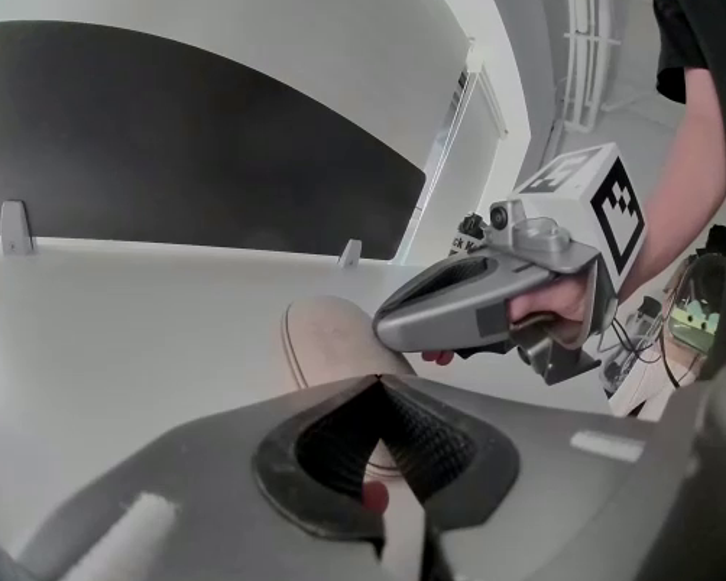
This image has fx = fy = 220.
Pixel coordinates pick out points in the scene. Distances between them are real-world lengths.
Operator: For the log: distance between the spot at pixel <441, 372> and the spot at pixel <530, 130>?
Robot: Around 67.6 inches.
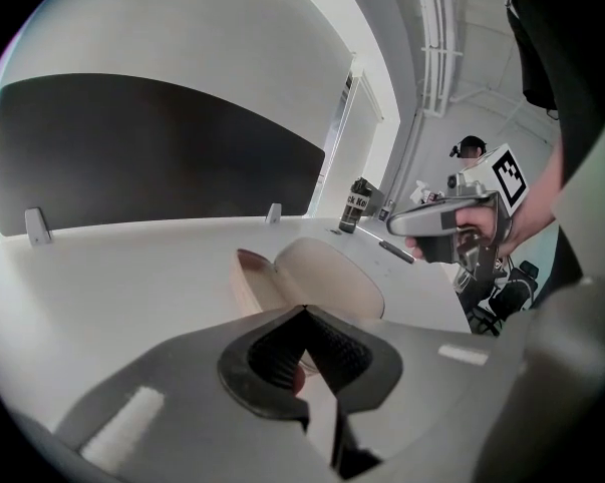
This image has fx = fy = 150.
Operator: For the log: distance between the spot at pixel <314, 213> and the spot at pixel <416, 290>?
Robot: Around 31.4 inches.
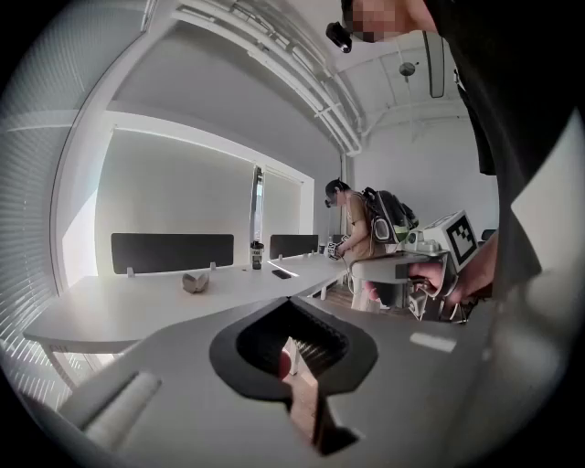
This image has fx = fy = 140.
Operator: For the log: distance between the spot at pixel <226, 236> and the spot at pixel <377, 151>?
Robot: Around 138.8 inches.
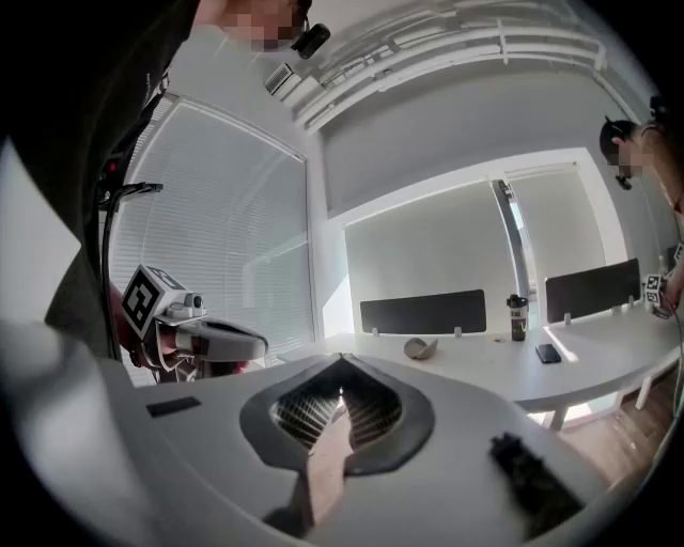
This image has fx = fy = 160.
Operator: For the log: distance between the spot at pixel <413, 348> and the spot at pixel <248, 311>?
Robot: Around 34.9 inches.
